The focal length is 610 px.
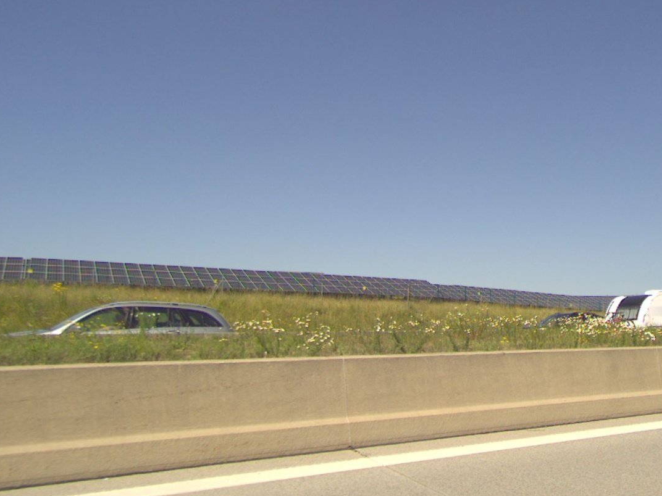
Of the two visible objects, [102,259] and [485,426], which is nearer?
[485,426]

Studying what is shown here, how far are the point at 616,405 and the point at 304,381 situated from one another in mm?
4492

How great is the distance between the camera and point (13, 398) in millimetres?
5113

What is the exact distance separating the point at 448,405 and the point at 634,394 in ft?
10.4

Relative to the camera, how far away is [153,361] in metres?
5.60

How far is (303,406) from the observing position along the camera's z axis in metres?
6.10

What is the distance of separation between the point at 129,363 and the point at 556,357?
5115 mm

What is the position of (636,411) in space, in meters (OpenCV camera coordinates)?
(4.13, 2.12, 7.67)

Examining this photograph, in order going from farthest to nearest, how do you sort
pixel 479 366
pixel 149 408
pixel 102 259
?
pixel 102 259 → pixel 479 366 → pixel 149 408

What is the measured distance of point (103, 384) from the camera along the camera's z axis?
17.6 ft

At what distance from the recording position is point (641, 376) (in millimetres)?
8124

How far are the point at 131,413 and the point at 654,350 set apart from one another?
7.08m

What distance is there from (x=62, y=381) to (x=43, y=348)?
148 cm

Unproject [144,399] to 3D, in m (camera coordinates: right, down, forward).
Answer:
(-1.63, 1.29, 5.51)

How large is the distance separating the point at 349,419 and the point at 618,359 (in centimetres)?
422

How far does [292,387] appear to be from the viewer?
19.9 ft

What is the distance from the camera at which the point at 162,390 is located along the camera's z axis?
5582 millimetres

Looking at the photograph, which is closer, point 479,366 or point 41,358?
point 41,358

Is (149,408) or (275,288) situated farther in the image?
(275,288)

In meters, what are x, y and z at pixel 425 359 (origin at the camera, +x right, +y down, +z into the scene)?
(1.07, 1.22, 6.72)

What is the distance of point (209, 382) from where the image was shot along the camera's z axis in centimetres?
576

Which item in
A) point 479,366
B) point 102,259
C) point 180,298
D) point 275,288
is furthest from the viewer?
point 102,259

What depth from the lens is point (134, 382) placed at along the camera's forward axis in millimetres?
5519
